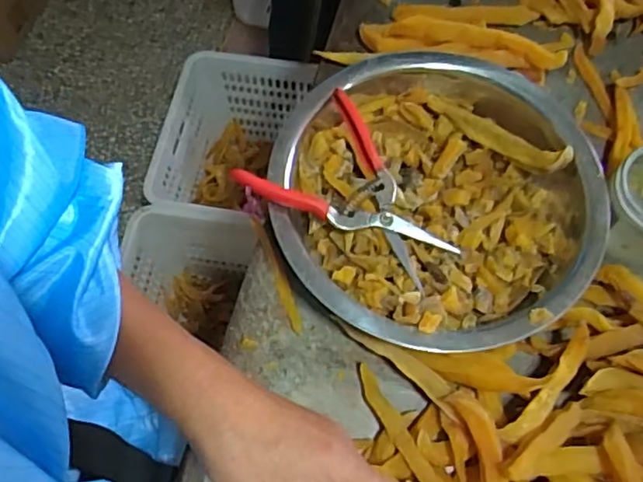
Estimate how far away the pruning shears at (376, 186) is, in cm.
49.7
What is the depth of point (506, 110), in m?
0.496
